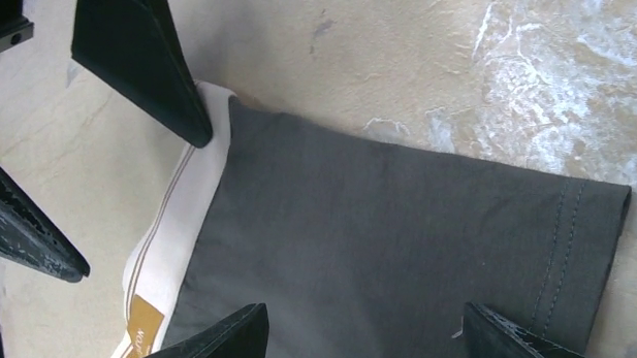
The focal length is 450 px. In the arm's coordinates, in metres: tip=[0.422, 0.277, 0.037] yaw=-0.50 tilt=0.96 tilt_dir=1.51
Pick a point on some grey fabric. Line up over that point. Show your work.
Grey fabric: pixel (365, 232)
Where the gripper would land: (399, 303)
Offset right in the picture ≈ -0.014 m
Offset up in the picture ≈ 0.026 m
Picture right, in the arm's axes = (cos(yaw), sin(yaw)) = (cos(-0.50), sin(-0.50)) = (0.878, -0.479)
Picture up, in the arm's axes = (-sin(yaw), cos(yaw)) = (0.479, 0.878)
Move = offset right * picture right + offset up * picture up = -0.014 * (0.878, -0.479) + 0.026 * (0.479, 0.878) = (0.000, 0.030) m
New position = tip + move = (0.422, 0.277) + (0.000, 0.030) = (0.422, 0.307) m
Distance to move = sqrt(0.000^2 + 0.030^2) = 0.030 m
Lined up already (within 0.02 m)? 0.030 >= 0.02, so no
